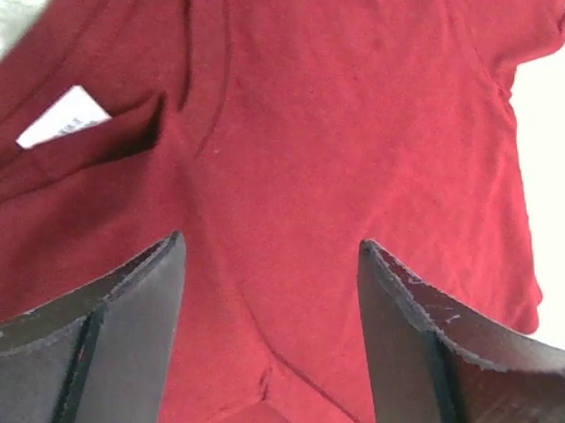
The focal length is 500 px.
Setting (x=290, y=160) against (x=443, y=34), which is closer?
(x=290, y=160)

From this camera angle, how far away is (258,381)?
1.097ft

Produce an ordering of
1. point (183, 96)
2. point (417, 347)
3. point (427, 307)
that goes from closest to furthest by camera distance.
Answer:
point (417, 347) < point (427, 307) < point (183, 96)

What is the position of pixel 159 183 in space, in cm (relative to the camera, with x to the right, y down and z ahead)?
(-5.4, -1.2, 22.0)

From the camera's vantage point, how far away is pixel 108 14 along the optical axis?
0.182m

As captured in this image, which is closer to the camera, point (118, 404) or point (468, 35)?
point (118, 404)

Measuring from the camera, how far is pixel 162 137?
21.0 cm

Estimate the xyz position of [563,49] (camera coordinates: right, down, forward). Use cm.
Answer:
(24.5, -14.1, 41.8)

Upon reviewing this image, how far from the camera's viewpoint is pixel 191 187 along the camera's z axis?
23.4 centimetres

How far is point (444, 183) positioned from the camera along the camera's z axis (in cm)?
38.1

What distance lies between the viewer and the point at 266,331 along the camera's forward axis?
318 millimetres

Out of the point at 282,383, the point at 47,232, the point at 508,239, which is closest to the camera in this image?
the point at 47,232

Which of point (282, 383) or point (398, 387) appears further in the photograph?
point (282, 383)

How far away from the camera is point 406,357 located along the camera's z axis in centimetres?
7.3

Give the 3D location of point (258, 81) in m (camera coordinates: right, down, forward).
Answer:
(-0.012, -0.063, 0.236)

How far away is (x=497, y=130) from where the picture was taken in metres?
0.392

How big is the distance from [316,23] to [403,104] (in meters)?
0.095

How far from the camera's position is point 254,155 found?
254 mm

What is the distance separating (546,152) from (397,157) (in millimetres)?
240

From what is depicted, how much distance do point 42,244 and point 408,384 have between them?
168 mm

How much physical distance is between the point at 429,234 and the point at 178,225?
232 mm

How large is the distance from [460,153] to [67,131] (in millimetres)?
290

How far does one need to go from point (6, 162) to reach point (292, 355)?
0.230m
